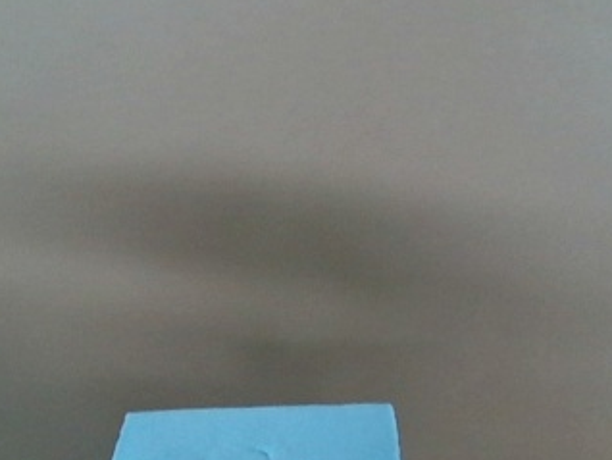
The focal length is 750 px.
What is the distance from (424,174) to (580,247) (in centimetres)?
7.9

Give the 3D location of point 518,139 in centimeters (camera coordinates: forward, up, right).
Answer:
(30.3, 3.6, 8.6)

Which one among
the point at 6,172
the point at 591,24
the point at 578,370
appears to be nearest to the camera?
the point at 6,172

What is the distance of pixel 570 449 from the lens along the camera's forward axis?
34.8 centimetres

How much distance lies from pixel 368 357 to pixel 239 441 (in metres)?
0.169

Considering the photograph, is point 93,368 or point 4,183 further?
point 93,368

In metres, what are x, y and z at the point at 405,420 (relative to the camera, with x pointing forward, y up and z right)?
(0.327, -0.085, 0.044)

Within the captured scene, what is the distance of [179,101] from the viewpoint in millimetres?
278

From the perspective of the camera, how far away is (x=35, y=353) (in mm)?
295

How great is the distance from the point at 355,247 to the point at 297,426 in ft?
0.500

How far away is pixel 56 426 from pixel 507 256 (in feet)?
0.660

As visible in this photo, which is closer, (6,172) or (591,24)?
(6,172)

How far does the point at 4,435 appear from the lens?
0.302m

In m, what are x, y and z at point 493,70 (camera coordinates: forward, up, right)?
(0.294, 0.062, 0.073)

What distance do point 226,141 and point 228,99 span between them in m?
0.016

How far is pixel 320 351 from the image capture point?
1.026 feet

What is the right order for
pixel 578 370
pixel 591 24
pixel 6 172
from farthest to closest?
pixel 578 370 → pixel 591 24 → pixel 6 172

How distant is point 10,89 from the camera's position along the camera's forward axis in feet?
0.878

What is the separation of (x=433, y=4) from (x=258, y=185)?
95mm

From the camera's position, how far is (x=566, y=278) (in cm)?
32.4

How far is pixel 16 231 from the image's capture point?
11.06 inches

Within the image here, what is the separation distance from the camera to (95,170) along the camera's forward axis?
0.280 meters

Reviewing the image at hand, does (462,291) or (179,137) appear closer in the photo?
(179,137)
